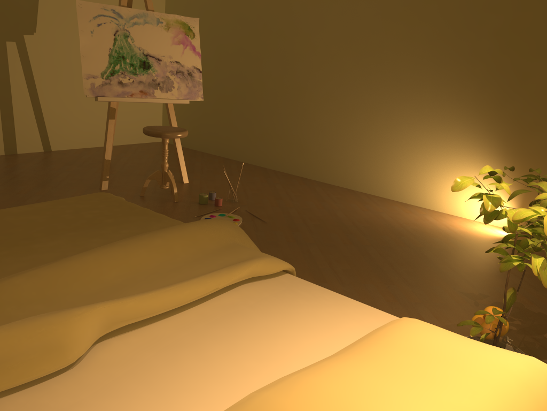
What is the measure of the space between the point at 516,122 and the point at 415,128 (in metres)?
0.81

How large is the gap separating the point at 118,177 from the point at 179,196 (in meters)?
0.76

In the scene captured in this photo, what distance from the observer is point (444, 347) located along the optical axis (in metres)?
1.02

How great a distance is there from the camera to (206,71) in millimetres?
5593

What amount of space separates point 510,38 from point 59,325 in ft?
12.4

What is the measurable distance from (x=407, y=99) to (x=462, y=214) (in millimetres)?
1115

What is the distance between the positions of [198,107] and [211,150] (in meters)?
0.55

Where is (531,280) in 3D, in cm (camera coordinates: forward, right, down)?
(288, 157, 46)

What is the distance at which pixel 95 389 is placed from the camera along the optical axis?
1044mm

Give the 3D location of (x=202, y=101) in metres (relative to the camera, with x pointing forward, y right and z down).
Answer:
(5.72, -0.86, -1.26)

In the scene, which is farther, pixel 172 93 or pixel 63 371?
pixel 172 93

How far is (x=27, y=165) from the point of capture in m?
4.41

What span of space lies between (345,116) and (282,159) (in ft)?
2.94

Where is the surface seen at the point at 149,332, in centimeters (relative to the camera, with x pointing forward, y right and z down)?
(128, -33, 34)

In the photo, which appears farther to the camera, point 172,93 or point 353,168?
point 353,168

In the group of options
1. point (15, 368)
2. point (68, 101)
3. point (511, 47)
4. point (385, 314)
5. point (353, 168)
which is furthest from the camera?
point (68, 101)

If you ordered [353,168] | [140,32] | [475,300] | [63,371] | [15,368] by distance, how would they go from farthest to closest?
[353,168] → [140,32] → [475,300] → [63,371] → [15,368]

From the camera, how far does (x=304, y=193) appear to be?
4380 millimetres

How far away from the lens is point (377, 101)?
4.37 metres

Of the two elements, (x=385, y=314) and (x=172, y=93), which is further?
(x=172, y=93)

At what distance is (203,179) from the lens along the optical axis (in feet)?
14.9

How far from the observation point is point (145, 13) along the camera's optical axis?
3.92 m

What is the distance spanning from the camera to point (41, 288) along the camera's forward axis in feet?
4.28
